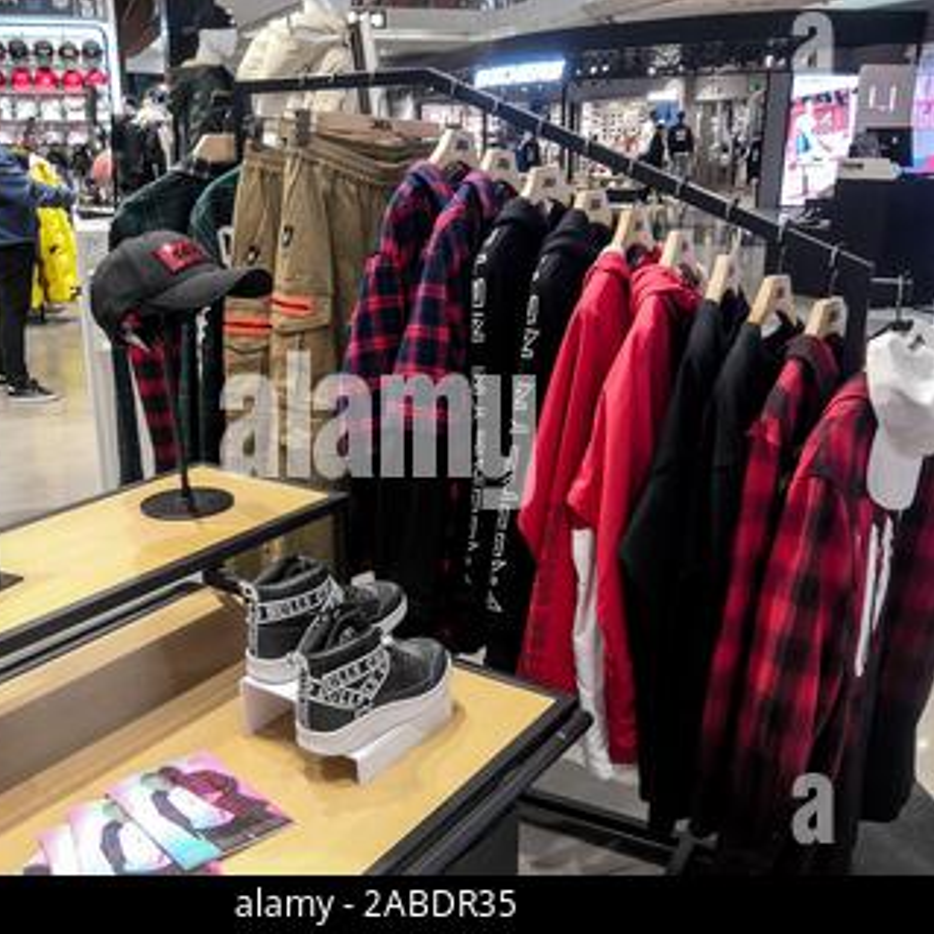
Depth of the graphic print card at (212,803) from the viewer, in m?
Around 1.76 m.
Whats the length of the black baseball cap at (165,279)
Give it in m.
Maybe 0.27 m.
